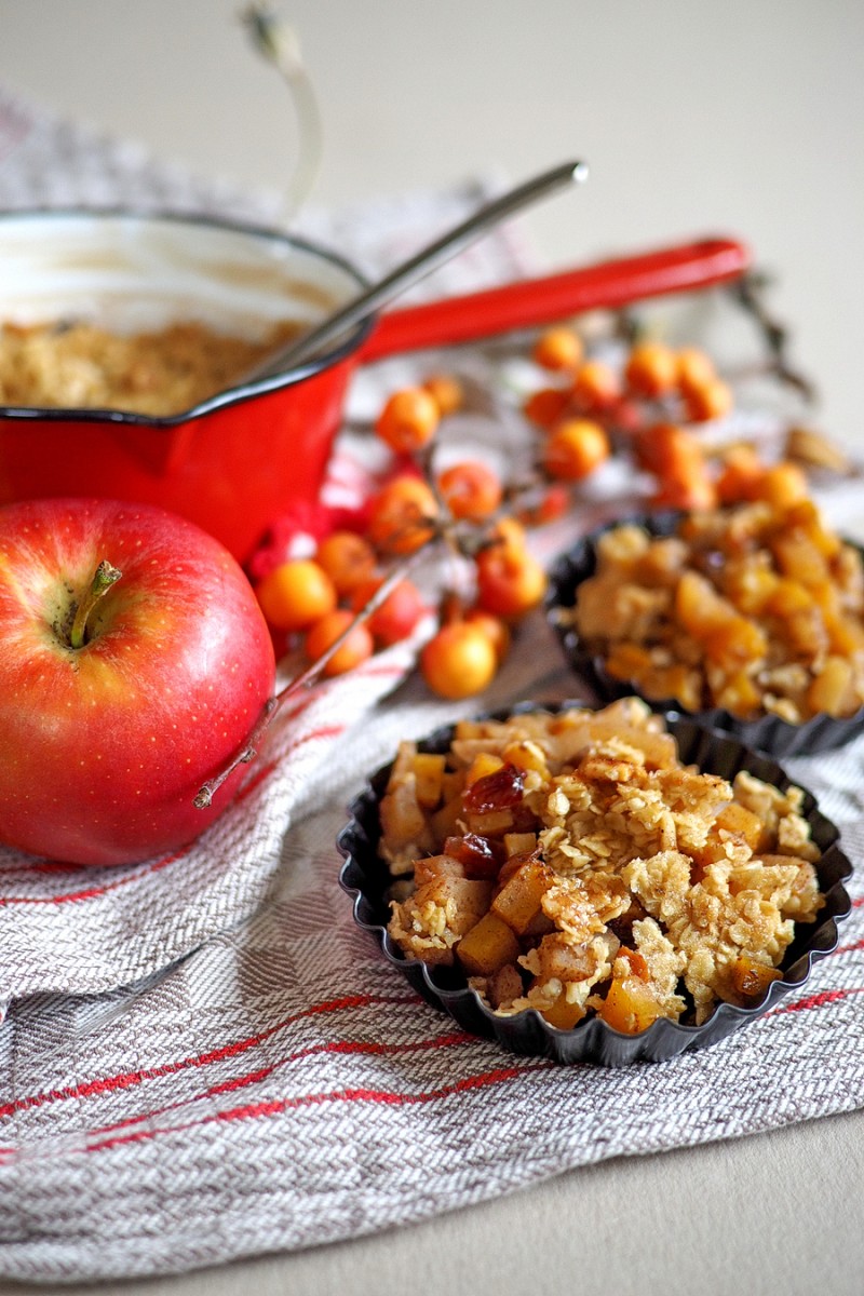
The distance between the camera and the red saucepan handle at <558, 297> comes out to 58 centimetres.
As the crow flies, the dark metal tart tin at <593, 1029> to the diced apple piece at <404, 818> is 7 centimetres.
Of the metal spoon at <416, 268> and the dark metal tart tin at <593, 1029>, the lower depth value goes to the dark metal tart tin.
The distance of the red saucepan handle at <558, 297> from the metal spoon at <416, 268> is about 11 centimetres.
From the viewpoint of this photo, the surface at <95, 953> is 42 centimetres away.
The diced apple piece at <404, 818> lies at roughly 43 centimetres from the camera.
Seen from the camera, the surface at <663, 451> lies at a depth of 56 centimetres.
From the look of it, the surface at <305, 613> is 49 centimetres from the camera.
